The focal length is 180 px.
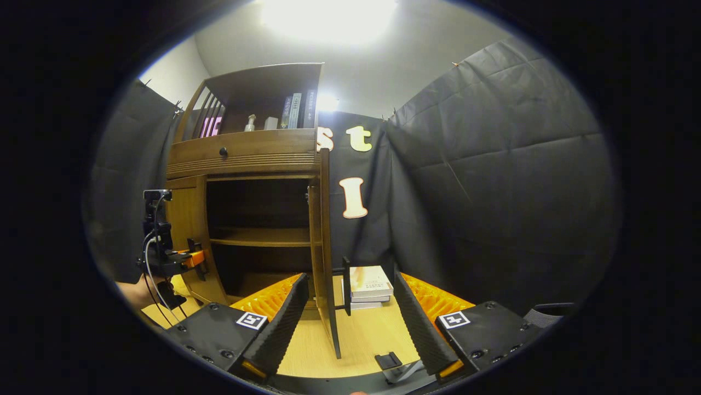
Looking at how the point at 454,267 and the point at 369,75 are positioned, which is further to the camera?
the point at 369,75

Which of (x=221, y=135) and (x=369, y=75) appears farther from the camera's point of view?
(x=369, y=75)

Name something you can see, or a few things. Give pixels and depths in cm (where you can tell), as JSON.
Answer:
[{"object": "brown wooden shoe cabinet", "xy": [243, 156], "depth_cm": 43.1}, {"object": "black clip", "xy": [388, 360]}]

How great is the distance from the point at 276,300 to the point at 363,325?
1.958ft

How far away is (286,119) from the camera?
1.915 ft

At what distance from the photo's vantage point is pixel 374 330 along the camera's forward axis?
45.7cm

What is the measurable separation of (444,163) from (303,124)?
629 millimetres

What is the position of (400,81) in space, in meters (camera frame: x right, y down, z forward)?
(0.499, -1.393, 1.362)

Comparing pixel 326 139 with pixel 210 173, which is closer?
pixel 210 173

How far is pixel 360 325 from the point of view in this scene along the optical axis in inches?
19.31

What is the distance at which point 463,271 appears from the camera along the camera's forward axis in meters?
0.591

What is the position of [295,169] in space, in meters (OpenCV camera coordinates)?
(-0.156, -0.100, 0.463)

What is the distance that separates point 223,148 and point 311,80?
524 millimetres

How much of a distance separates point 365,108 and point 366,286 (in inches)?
62.90

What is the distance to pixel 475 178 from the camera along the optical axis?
534mm

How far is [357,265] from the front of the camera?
1.176 meters

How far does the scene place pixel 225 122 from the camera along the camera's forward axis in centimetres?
67.8

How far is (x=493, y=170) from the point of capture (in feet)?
1.480
